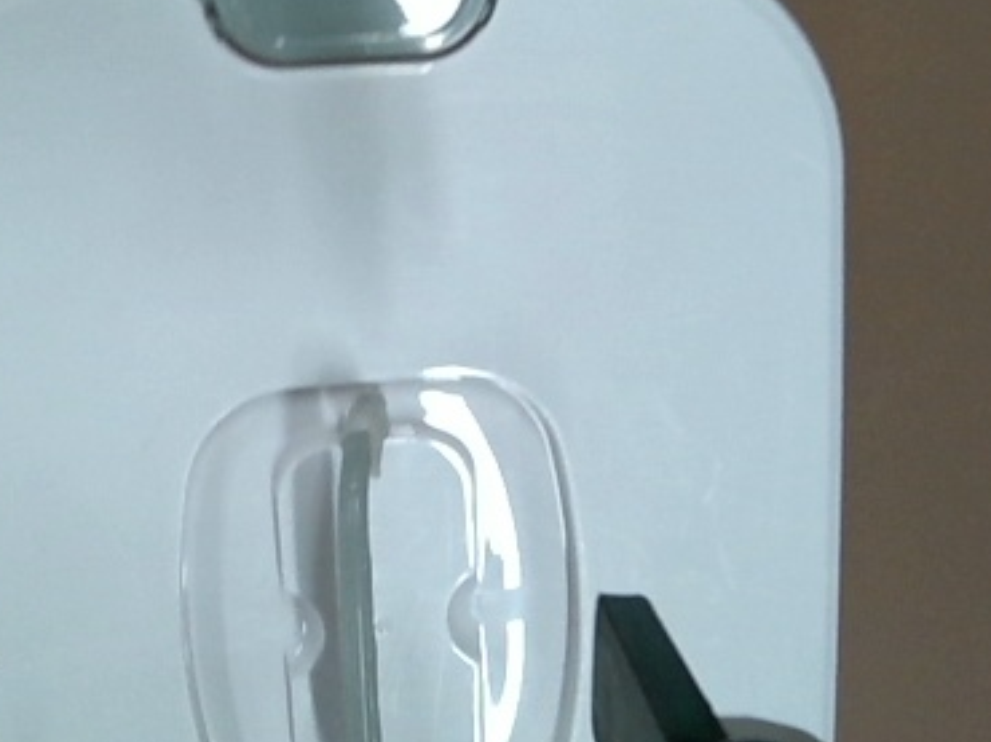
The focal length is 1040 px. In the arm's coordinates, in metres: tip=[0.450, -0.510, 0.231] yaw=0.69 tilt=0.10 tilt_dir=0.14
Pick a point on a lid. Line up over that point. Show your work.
Lid: at (301, 354)
Going straight down, the gripper lands at: (280, 472)
Offset right in the picture ≈ 0.007 m
Offset up in the picture ≈ 0.028 m
Picture right, in the arm's axes = (cos(yaw), sin(yaw)) = (cos(0.69), sin(0.69)) = (0.771, 0.637)
Picture up, in the arm's axes = (-sin(yaw), cos(yaw)) = (-0.637, 0.771)
Move = offset right * picture right + offset up * picture up = 0.007 * (0.771, 0.637) + 0.028 * (-0.637, 0.771) = (-0.012, 0.026) m
Target = tip + move = (0.450, -0.510) + (-0.012, 0.026) = (0.438, -0.484) m
Length of the move = sqrt((-0.012)^2 + 0.026^2) = 0.029 m
Lined up already (within 0.02 m)? 0.029 >= 0.02, so no
